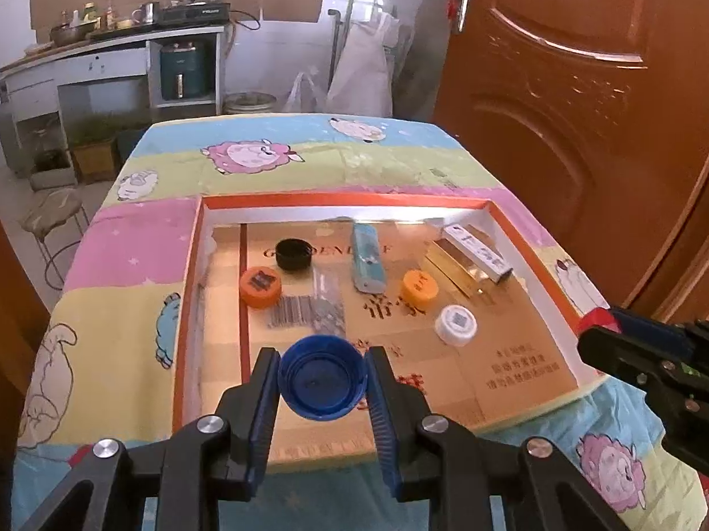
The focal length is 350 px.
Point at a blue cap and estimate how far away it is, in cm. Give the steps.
Position in the image: (322, 376)
Endpoints: (322, 334), (322, 421)
Span in the image = 421 - 334 = 87 px
Real span ≈ 3.1 cm
Distance from the camera = focal length × real span / span in the image = 350 × 3.1 / 87 = 12.5 cm
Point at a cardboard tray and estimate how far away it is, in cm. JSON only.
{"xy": [480, 344], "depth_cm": 24.3}
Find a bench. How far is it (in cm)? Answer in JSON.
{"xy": [271, 153], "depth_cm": 44.4}
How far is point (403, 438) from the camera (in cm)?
7.2
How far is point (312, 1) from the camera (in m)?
1.569
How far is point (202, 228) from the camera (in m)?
0.284
